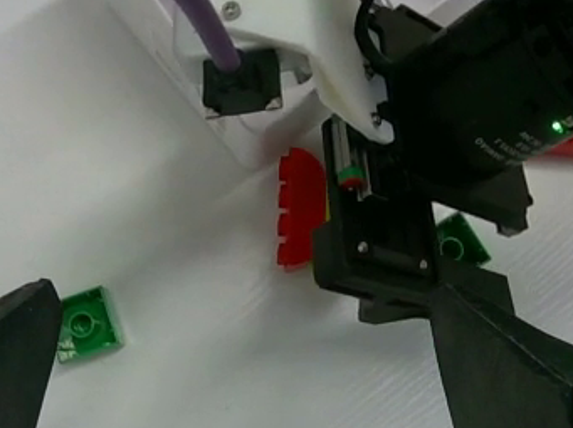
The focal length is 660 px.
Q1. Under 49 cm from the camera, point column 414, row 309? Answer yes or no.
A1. yes

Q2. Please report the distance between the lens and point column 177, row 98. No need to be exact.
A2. I'd say 38 cm.

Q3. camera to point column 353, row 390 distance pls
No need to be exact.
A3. 35 cm.

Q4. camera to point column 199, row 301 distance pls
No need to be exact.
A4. 36 cm or so.

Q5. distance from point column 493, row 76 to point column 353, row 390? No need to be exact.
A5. My estimate is 20 cm.

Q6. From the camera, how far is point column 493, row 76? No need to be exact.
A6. Around 21 cm.

